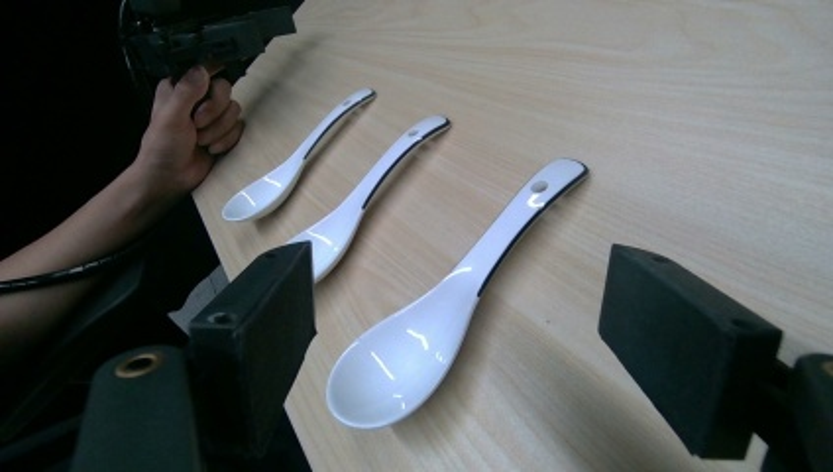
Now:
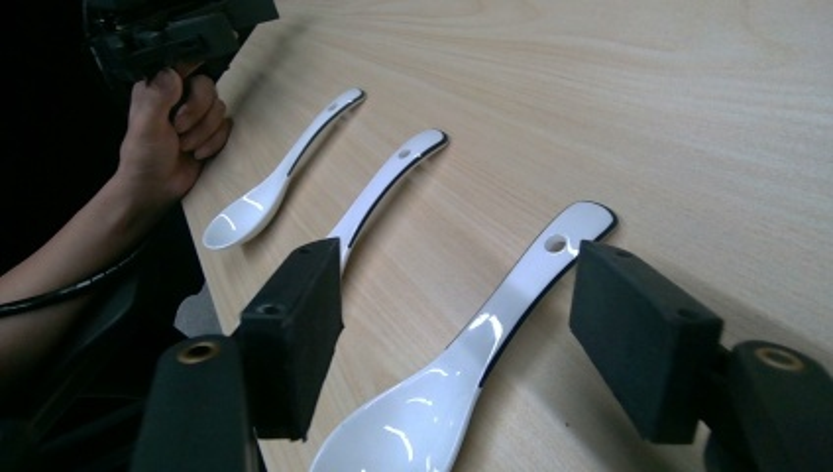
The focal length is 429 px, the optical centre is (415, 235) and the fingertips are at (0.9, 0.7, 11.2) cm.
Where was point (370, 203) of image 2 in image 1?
[379, 176]
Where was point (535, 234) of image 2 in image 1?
[521, 186]
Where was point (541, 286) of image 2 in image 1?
[524, 221]
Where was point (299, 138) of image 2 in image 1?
[314, 129]
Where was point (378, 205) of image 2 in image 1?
[387, 177]
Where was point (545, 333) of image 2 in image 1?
[529, 257]
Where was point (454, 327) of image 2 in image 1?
[453, 263]
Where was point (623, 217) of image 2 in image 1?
[594, 168]
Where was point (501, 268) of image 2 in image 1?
[494, 214]
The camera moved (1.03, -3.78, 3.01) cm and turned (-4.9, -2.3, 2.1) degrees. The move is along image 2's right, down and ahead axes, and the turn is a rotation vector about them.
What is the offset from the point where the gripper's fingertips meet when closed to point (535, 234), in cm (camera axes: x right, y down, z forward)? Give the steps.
Same point in image 1: (521, 186)
Lens distortion: small
Corrected for the turn = (521, 186) rotated by (4.9, 2.3, -2.1) degrees = (539, 143)
Disparity in y = 143 - 234 = -91 px
Pixels from centre = 143 - 235 = -92 px
Depth = (focal length × move down - pixels from centre × move ahead) / disparity = (429 × (-3.78) - (-92) × 3.01) / (-91) = (-1621.62 - (-276.92)) / (-91) = -1344.7 / (-91) = 14.8 cm
Right of the camera = (x - centre x) × depth / focal length = (535 - 415) × 14.8 / 429 = 4.1 cm
Down from the camera = (y - centre y) × depth / focal length = (234 - 235) × 14.8 / 429 = 0.0 cm
Offset = (right, down, depth) - fingertips = (4.1, 0.0, 14.8) - (0.9, 0.7, 11.2) = (3.2, -0.7, 3.6) cm
Between the fingers? no
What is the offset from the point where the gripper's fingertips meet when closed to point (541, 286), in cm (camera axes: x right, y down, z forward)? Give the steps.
Same point in image 1: (524, 221)
Lens distortion: small
Corrected for the turn = (524, 221) rotated by (4.9, 2.3, -2.1) degrees = (542, 179)
Disparity in y = 179 - 286 = -107 px
Pixels from centre = 179 - 235 = -56 px
Depth = (focal length × move down - pixels from centre × move ahead) / disparity = (429 × (-3.78) - (-56) × 3.01) / (-107) = (-1621.62 - (-168.56)) / (-107) = -1453.06 / (-107) = 13.6 cm
Right of the camera = (x - centre x) × depth / focal length = (541 - 415) × 13.6 / 429 = 4.0 cm
Down from the camera = (y - centre y) × depth / focal length = (286 - 235) × 13.6 / 429 = 1.6 cm
Offset = (right, down, depth) - fingertips = (4.0, 1.6, 13.6) - (0.9, 0.7, 11.2) = (3.1, 0.9, 2.4) cm
Between the fingers? no
